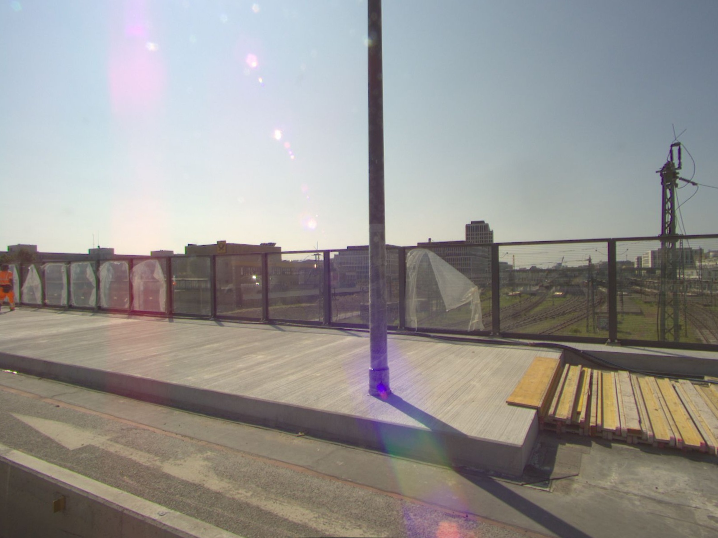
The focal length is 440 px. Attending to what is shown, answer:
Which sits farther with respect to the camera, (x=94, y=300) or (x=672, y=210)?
(x=672, y=210)

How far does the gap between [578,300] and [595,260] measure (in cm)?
77

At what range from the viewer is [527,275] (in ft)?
28.4

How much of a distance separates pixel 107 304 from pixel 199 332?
784cm

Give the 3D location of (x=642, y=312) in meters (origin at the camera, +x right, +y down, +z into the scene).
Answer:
(4.84, 0.72, 7.74)

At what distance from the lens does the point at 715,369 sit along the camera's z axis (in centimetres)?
671

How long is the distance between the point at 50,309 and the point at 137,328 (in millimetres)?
8327

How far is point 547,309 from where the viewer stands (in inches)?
333

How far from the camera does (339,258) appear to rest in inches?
422

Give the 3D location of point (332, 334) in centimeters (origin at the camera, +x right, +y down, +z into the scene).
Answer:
(-57, 135, 947)

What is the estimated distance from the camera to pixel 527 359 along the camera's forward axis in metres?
6.93

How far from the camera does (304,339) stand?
29.3 ft

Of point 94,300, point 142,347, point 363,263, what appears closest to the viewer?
point 142,347

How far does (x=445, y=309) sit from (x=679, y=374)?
401cm

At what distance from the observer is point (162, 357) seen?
726 cm

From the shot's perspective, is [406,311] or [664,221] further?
[664,221]

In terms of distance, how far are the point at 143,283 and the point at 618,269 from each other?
13541 mm

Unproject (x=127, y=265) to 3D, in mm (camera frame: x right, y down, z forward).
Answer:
(-7929, -123, 14758)

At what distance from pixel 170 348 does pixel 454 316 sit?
5692 mm

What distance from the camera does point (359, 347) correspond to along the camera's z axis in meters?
7.97

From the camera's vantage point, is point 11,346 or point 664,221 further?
point 664,221

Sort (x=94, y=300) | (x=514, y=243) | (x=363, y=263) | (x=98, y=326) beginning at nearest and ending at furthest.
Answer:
(x=514, y=243)
(x=363, y=263)
(x=98, y=326)
(x=94, y=300)

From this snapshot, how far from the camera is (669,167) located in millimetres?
16886
